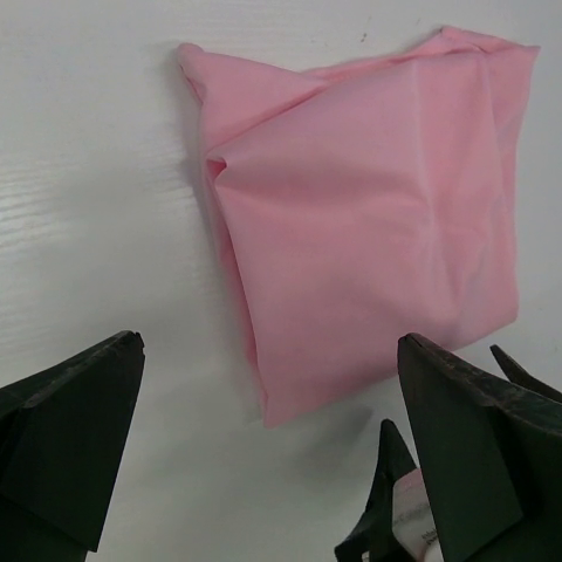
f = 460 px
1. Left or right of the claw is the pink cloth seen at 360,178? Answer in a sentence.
To grasp the pink cloth seen at 360,178, the jaws have to slide right.
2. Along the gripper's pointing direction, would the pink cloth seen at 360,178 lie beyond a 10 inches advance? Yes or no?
no
